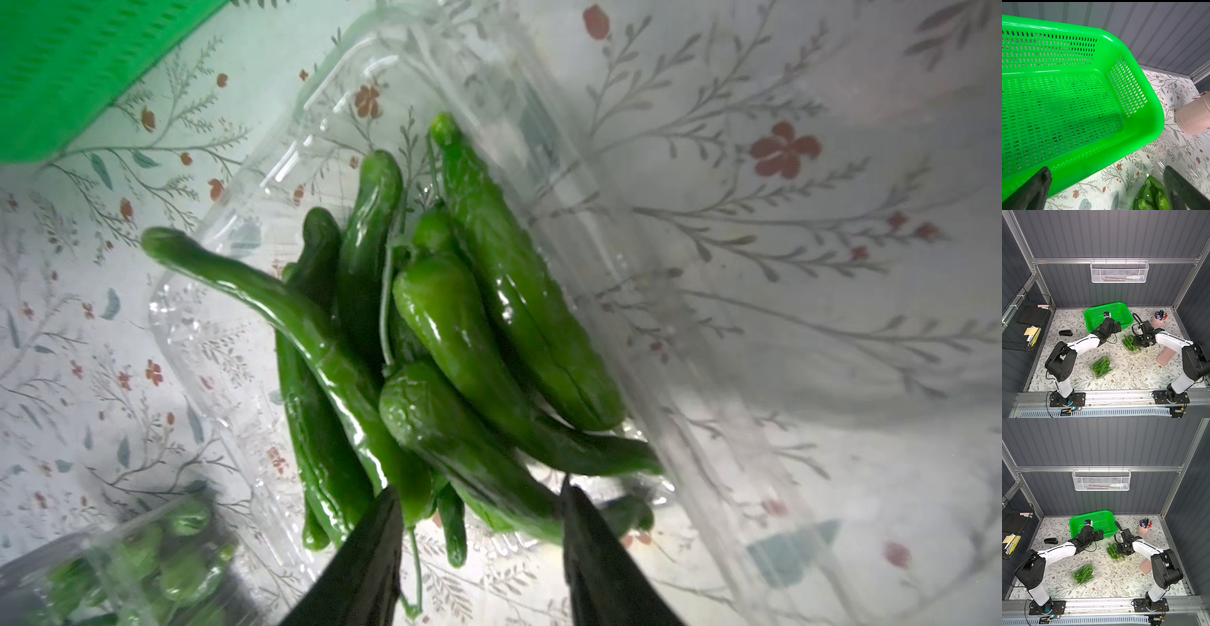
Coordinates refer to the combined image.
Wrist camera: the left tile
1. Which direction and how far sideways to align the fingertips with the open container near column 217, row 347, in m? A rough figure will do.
0.15 m left
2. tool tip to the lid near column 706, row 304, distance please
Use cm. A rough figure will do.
9 cm
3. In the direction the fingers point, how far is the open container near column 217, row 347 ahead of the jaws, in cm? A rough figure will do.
10 cm
